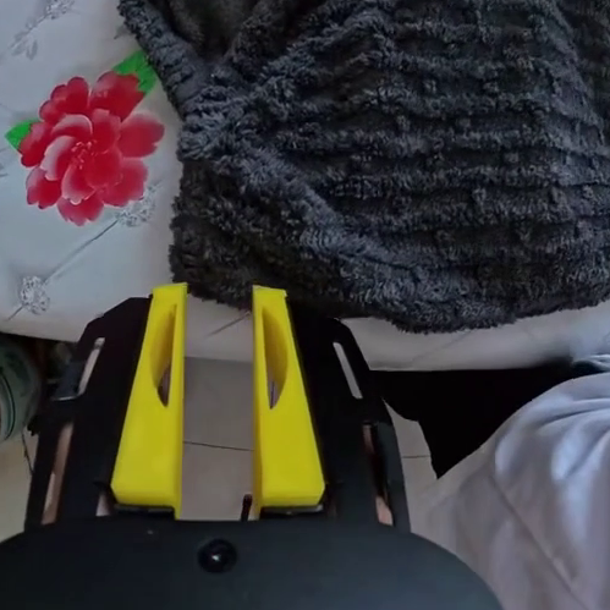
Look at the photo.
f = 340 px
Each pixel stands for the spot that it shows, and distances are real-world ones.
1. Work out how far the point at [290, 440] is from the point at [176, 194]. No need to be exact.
193 millimeters.
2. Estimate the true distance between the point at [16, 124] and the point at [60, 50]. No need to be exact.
74 millimeters.
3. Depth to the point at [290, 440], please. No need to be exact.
74 millimeters.
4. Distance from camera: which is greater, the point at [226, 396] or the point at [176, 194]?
The point at [226, 396].
